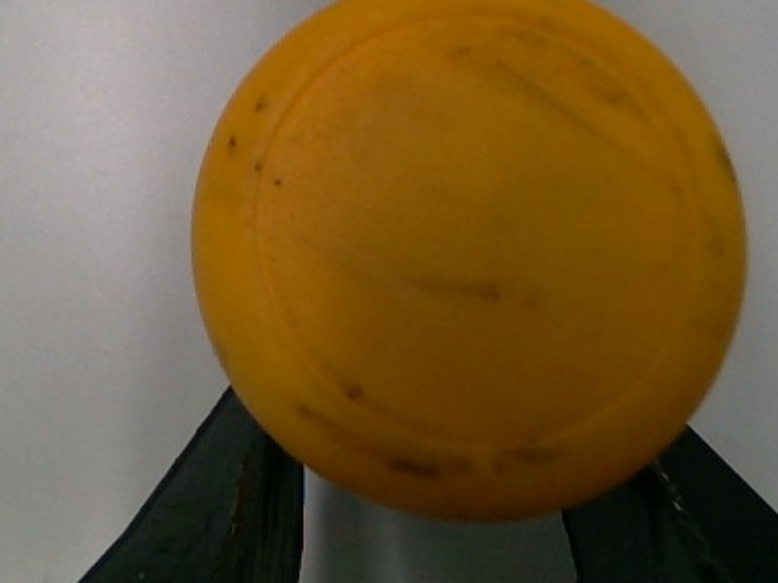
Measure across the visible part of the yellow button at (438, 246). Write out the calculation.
Real span ≈ 4.4 cm
Endpoints: (194, 246), (744, 246)
Span in the image = 744 − 194 = 550 px
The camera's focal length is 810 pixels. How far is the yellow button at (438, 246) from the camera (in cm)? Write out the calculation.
Depth = focal length × real span / span in the image = 810 × 4.4 / 550 = 6.5 cm
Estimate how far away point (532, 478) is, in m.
0.06
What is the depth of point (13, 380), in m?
0.13
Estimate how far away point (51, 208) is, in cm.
13.6
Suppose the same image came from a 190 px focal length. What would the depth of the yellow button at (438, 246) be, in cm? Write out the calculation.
Depth = focal length × real span / span in the image = 190 × 4.4 / 550 = 1.5 cm
